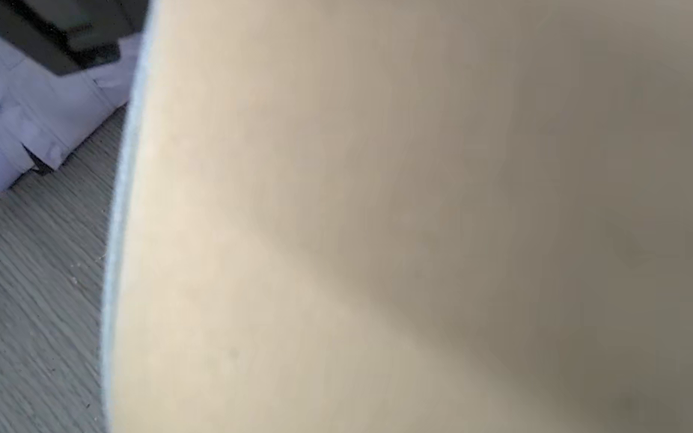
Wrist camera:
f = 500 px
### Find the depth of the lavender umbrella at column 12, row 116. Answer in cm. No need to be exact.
20cm

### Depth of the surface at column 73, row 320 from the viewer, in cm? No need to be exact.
20cm

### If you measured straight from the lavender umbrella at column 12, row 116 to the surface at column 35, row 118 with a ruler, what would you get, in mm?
9mm

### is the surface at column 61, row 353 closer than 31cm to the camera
yes

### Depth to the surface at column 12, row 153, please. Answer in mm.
206mm

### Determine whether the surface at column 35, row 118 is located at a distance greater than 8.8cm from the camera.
yes

